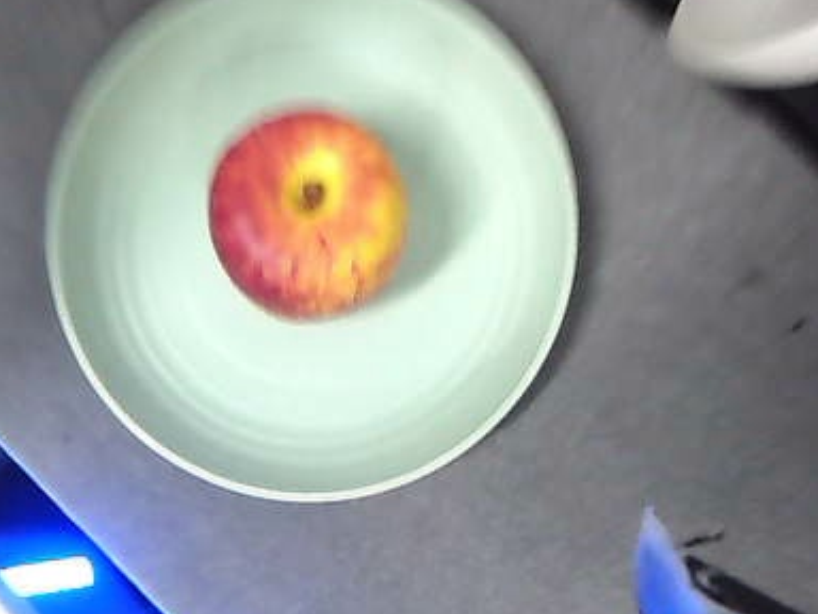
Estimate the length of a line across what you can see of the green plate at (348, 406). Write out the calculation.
True span ≈ 20.1 cm
Edge pixels: (47, 227), (576, 227)
Span in pixels = 576 − 47 = 529 px
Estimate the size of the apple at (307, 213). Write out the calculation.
True span ≈ 6.9 cm
Edge pixels: (307, 111), (307, 316)
Span in pixels = 316 − 111 = 205 px
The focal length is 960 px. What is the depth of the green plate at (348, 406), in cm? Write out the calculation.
Depth = focal length × true span ÷ span in pixels = 960 × 20.1 ÷ 529 = 36.5 cm
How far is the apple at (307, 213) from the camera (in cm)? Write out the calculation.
Depth = focal length × true span ÷ span in pixels = 960 × 6.9 ÷ 205 = 32.3 cm
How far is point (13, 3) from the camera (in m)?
0.400
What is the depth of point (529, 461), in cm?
37.8
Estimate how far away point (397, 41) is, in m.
0.374
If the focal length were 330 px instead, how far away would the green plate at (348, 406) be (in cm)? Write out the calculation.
Depth = focal length × true span ÷ span in pixels = 330 × 20.1 ÷ 529 = 12.5 cm
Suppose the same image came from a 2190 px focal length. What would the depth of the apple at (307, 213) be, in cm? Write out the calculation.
Depth = focal length × true span ÷ span in pixels = 2190 × 6.9 ÷ 205 = 73.7 cm
